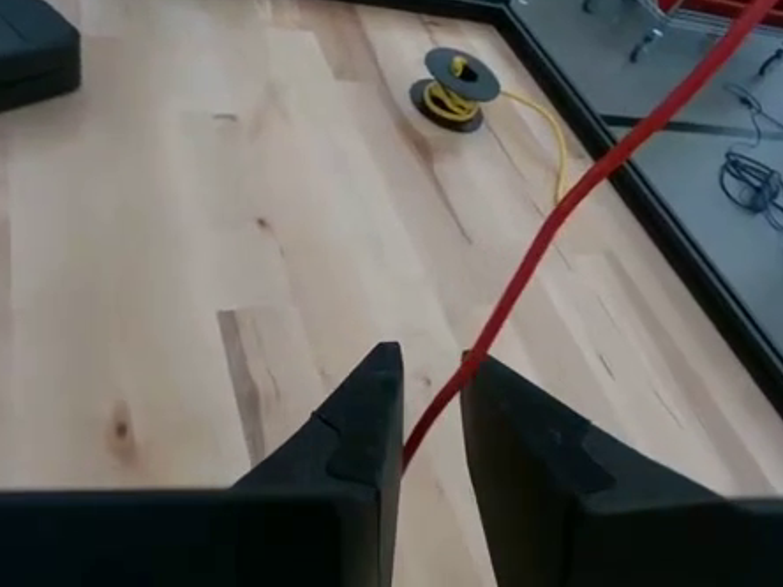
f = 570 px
To be level with the small black spool, the gripper must still advance 38.8 centimetres.
The left-right offset of the small black spool with respect to the end effector is 6.4 centimetres right.
The end-effector-frame vertical offset from the gripper line to the small black spool comes out to 3.6 centimetres up.
